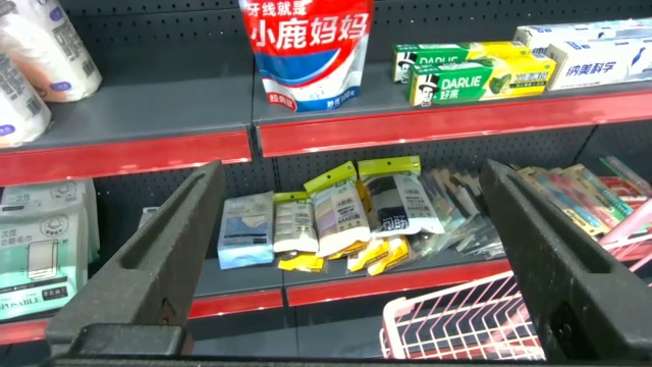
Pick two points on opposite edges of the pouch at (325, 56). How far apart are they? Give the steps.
Physical size ≈ 13.1 cm
Endpoints: (255, 56), (365, 56)
Size in pixels = 365 - 255 = 110 px
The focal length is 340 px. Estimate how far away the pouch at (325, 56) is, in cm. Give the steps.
Depth = focal length * physical size / size in pixels = 340 * 13.1 / 110 = 40.5 cm
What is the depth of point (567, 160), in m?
1.02
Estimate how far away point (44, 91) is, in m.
0.45
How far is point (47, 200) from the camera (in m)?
0.72
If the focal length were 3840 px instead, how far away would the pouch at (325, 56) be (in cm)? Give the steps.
Depth = focal length * physical size / size in pixels = 3840 * 13.1 / 110 = 457.3 cm
